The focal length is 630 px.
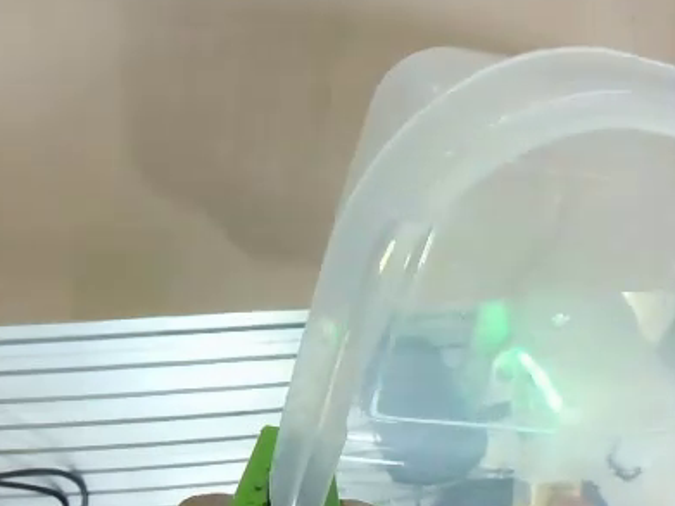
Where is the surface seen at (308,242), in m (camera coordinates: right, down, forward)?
(-0.015, -0.005, 0.326)

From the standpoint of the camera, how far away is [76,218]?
26.1 centimetres

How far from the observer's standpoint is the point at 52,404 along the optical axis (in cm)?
43.2

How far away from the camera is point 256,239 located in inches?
12.19

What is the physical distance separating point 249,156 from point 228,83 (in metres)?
0.04

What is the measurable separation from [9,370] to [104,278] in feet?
0.61

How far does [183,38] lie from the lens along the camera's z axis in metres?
0.25

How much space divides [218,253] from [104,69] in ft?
0.35

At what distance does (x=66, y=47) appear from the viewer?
0.22 metres

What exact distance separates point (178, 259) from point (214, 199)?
0.114ft

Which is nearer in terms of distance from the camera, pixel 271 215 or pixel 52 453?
pixel 271 215

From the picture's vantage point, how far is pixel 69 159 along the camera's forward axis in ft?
0.81

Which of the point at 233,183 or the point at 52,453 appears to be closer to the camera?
the point at 233,183

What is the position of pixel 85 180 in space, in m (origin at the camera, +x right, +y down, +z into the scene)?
(-0.108, -0.033, 0.254)

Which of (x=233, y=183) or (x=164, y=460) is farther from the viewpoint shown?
(x=164, y=460)

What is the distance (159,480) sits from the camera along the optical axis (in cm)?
51.8

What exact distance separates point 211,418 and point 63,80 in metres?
0.34

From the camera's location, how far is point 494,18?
308mm

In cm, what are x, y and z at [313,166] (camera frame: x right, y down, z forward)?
(-1.1, -4.2, 30.5)

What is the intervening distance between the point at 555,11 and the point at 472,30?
0.06 metres

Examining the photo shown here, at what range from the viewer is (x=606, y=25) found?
0.34 meters
